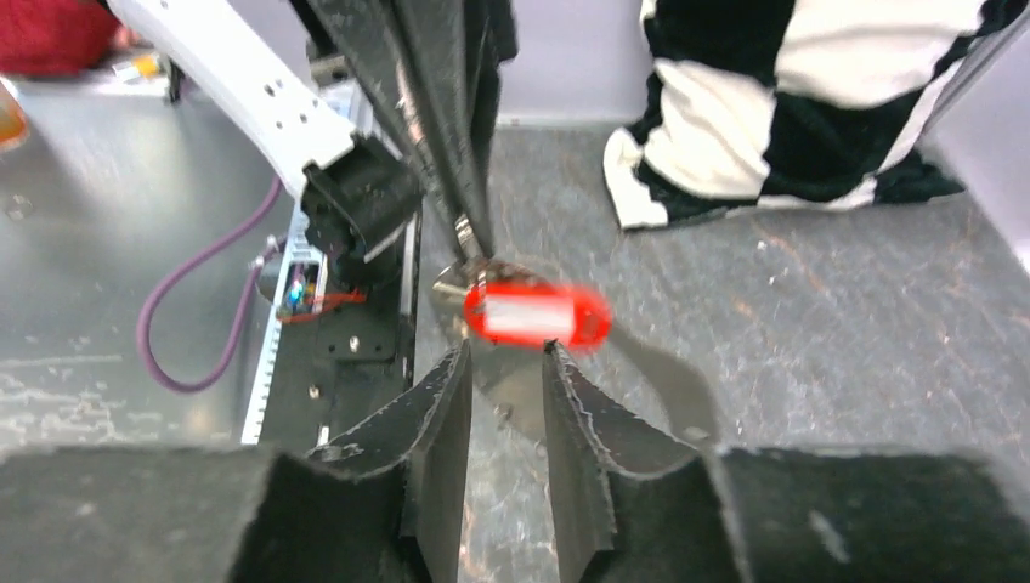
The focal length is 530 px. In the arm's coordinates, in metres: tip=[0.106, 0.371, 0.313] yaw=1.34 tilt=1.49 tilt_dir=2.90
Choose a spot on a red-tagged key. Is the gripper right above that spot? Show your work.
Red-tagged key: at (524, 315)
Going straight down, the gripper lands at: (467, 538)
Gap right in the picture: about 0.007 m
Gap up in the picture: about 0.020 m
Picture right, in the arm's axes = (cos(yaw), sin(yaw)) = (cos(1.34), sin(1.34)) = (0.229, 0.973)
Picture up, in the arm's axes = (-sin(yaw), cos(yaw)) = (-0.973, 0.229)
Move = gap right * picture right + gap up * picture up = 0.007 * (0.229, 0.973) + 0.020 * (-0.973, 0.229) = (-0.018, 0.011) m
Goal = tip + move = (0.106, 0.371) + (-0.018, 0.011) = (0.088, 0.382) m
Length of the move = sqrt((-0.018)^2 + 0.011^2) = 0.021 m
Lined up (within 0.02 m)? 0.021 >= 0.02, so no
